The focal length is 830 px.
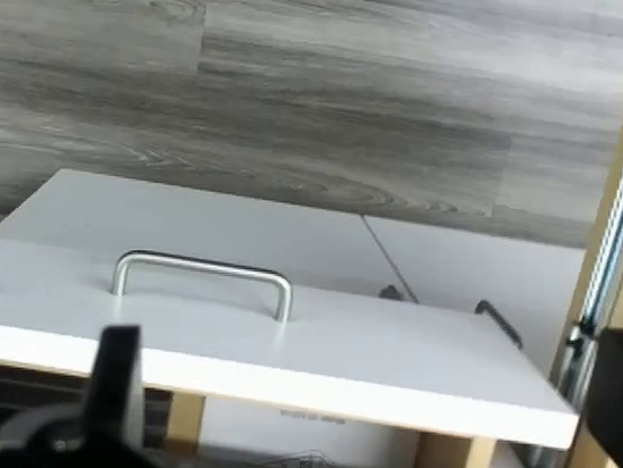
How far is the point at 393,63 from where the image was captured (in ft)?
4.03

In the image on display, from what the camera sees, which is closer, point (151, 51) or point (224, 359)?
point (224, 359)

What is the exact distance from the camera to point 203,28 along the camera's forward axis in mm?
1193

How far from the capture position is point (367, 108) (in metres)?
1.24

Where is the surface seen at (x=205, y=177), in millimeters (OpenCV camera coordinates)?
(-161, -85, 1256)

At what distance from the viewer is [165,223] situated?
93.7 centimetres

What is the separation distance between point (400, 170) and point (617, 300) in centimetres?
76.9

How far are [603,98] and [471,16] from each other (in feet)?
0.74

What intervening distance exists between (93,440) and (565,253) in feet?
3.51

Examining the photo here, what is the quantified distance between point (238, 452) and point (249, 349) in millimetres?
134

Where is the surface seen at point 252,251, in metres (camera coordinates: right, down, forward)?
(-0.064, 0.019, 0.885)

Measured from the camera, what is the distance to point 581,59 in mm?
1248

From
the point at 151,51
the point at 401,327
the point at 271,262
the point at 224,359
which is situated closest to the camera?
the point at 224,359

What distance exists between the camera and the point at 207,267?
1.665 feet

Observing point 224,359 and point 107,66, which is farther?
point 107,66

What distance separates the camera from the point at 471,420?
18.13 inches

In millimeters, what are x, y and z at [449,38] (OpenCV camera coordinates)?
(191, -276, 1225)

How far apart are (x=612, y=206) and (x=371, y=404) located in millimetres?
206

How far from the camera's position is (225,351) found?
449mm

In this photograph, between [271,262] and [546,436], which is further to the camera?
[271,262]

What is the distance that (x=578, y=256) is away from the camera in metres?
1.12

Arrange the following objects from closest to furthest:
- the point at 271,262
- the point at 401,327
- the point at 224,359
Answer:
the point at 224,359 < the point at 401,327 < the point at 271,262

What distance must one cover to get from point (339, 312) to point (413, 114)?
0.75m
